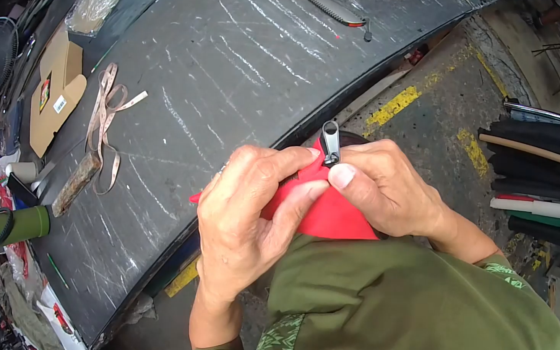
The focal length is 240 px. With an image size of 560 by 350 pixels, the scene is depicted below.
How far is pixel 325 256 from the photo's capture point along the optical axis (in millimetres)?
340

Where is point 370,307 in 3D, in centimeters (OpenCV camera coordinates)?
(10.0, 14.8, 21.9)

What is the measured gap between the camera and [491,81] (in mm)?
1103

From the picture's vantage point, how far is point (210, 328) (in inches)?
9.95

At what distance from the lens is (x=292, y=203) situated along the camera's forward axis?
0.17 metres

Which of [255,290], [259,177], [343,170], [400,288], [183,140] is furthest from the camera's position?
[255,290]

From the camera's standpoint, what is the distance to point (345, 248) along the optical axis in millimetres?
331

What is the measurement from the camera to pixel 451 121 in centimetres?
114.9

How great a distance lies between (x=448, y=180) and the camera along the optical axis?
3.743ft

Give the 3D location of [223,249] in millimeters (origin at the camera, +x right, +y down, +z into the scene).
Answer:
(-40, 51, 155)

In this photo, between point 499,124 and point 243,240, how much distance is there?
1856 millimetres

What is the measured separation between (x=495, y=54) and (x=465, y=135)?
75.0 centimetres

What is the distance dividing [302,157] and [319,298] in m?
0.23

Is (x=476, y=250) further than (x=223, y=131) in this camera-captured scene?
No

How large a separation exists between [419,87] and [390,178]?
1356mm

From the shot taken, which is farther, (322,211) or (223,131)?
(223,131)

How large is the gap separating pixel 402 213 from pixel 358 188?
0.161ft

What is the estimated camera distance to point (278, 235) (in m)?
0.17

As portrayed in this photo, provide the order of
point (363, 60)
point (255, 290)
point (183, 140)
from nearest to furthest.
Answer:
point (363, 60), point (183, 140), point (255, 290)

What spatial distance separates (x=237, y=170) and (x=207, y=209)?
3.5 cm

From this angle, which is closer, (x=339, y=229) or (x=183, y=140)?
(x=339, y=229)

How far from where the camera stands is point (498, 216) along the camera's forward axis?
3.590ft

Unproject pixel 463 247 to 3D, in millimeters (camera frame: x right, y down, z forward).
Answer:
(229, 85, 218)
